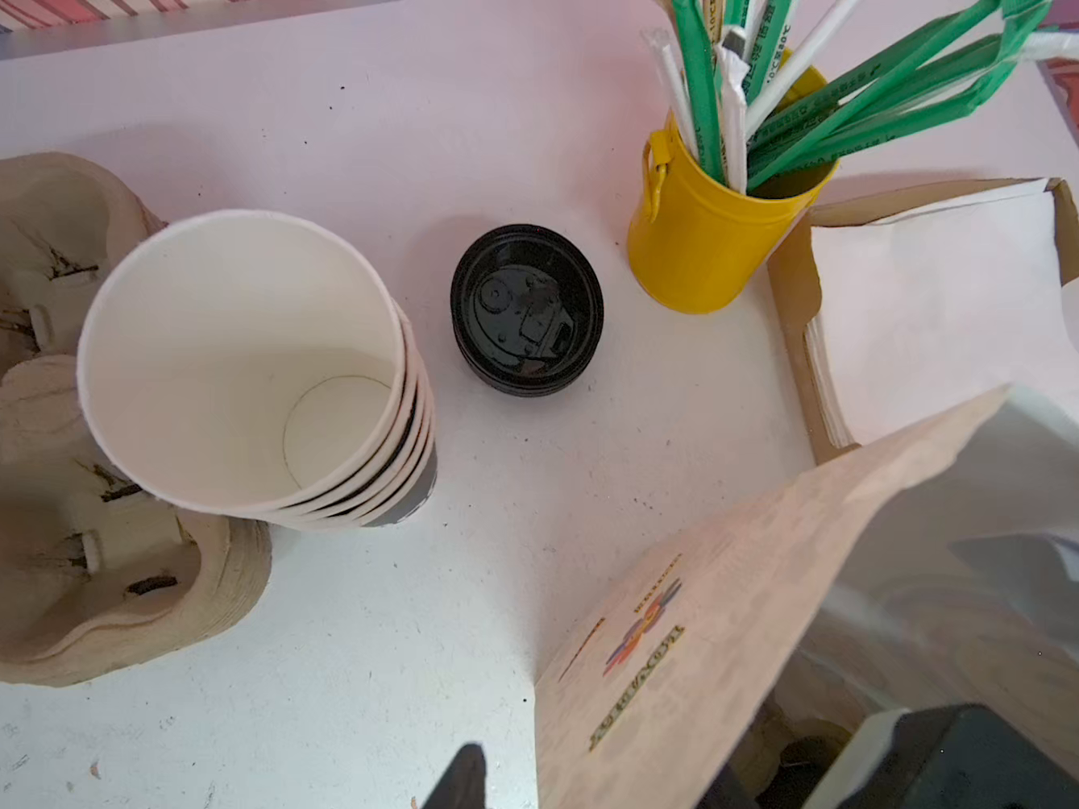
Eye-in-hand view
Prompt: 7 inches of clearance, enough for the black lid?
Response: Yes.

Prompt: From this vantage point, how far off is the black lid?
Response: That's 13.2 inches.

